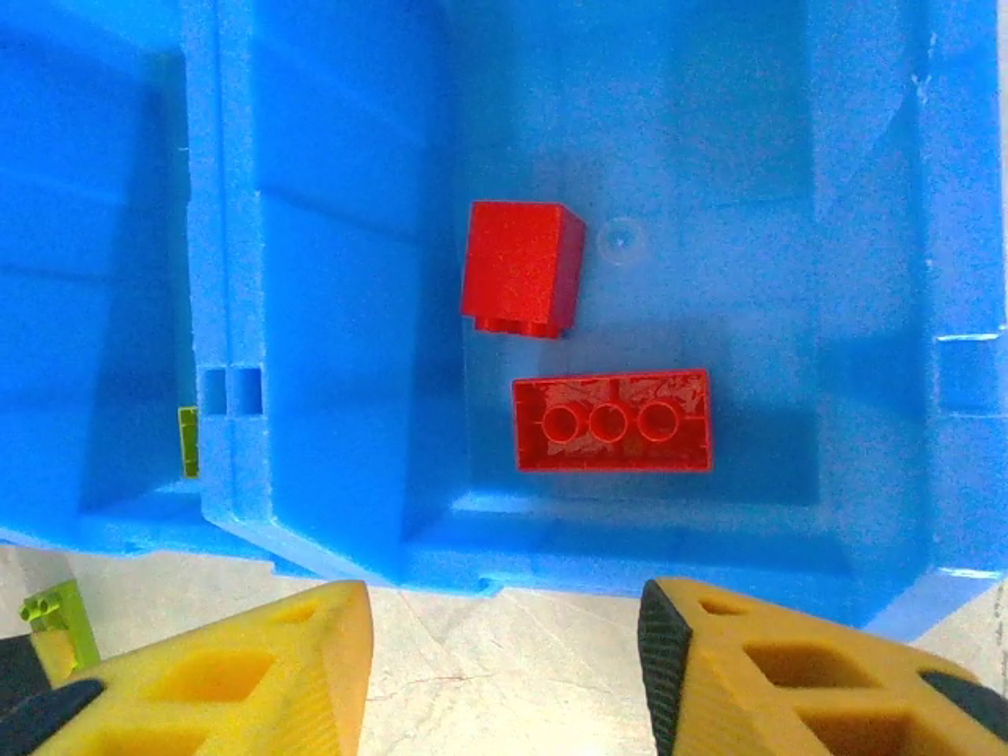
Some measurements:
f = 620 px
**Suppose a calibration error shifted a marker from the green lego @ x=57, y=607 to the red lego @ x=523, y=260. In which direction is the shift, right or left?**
right

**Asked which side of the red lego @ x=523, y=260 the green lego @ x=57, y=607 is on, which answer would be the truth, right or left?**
left

